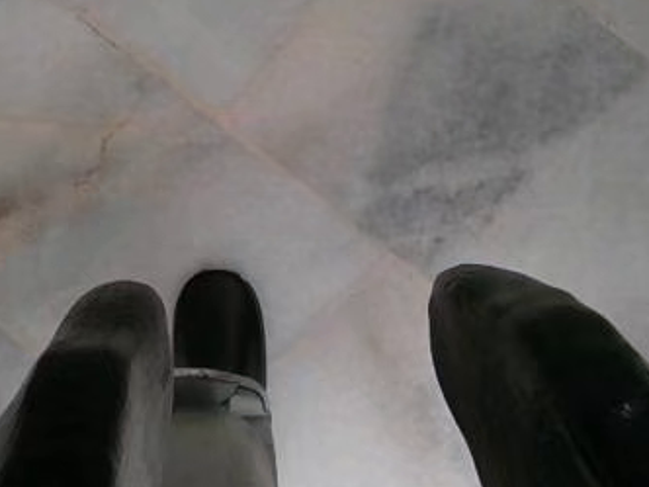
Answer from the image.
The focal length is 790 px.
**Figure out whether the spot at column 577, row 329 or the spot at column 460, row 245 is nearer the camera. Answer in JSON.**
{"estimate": "spot at column 577, row 329"}

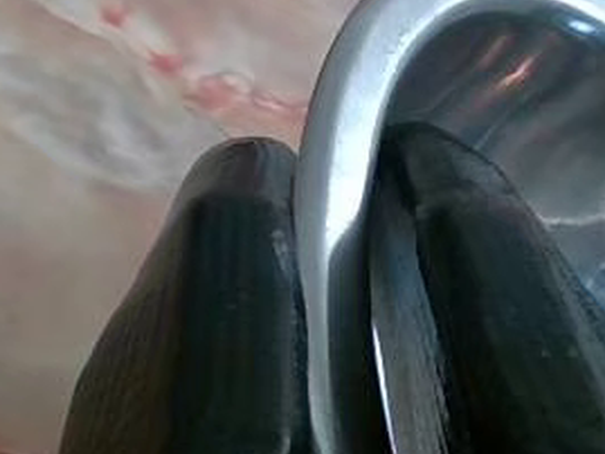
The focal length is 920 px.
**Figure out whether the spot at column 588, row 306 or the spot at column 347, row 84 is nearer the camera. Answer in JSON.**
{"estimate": "spot at column 588, row 306"}

